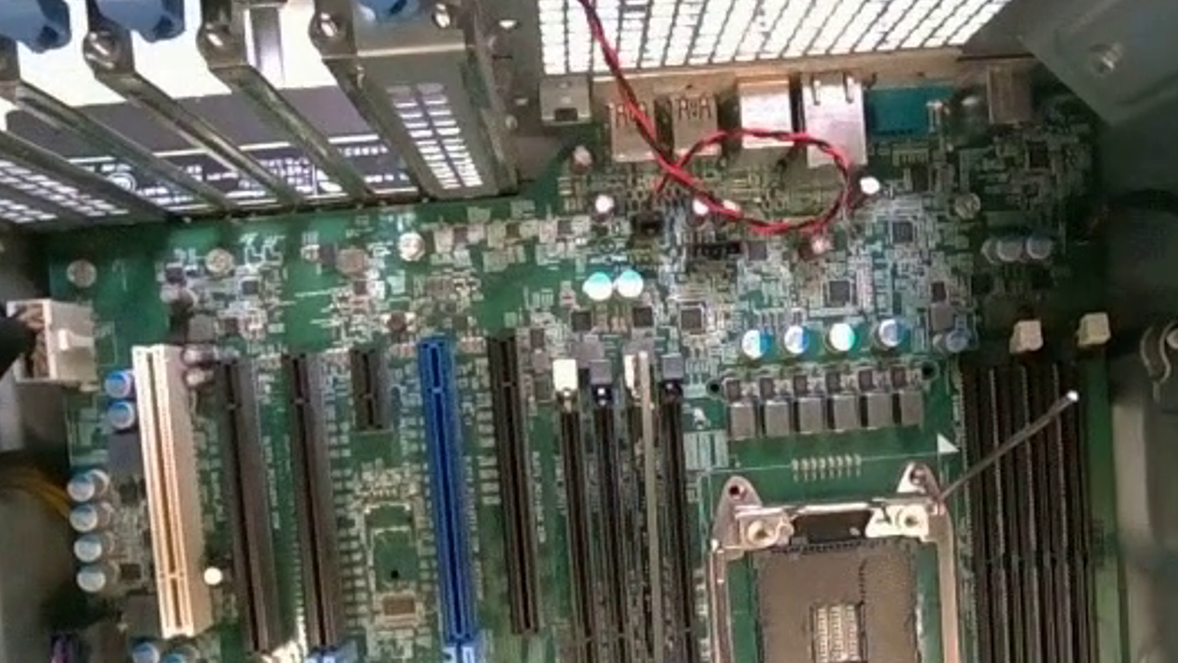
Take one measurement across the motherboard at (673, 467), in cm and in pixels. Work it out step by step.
Physical span ≈ 31.9 cm
Endpoints: (72, 519), (1107, 431)
Apparent span = sqrt((1107 - 72)^2 + (519 - 431)^2) = 1039 px
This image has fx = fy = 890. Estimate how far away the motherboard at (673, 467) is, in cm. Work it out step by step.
Depth = focal length * physical span / apparent span = 890 * 31.9 / 1039 = 27.3 cm
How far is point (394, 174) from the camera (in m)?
0.243
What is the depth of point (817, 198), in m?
0.271
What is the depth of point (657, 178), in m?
0.269
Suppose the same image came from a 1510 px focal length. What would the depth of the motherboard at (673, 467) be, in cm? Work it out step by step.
Depth = focal length * physical span / apparent span = 1510 * 31.9 / 1039 = 46.4 cm
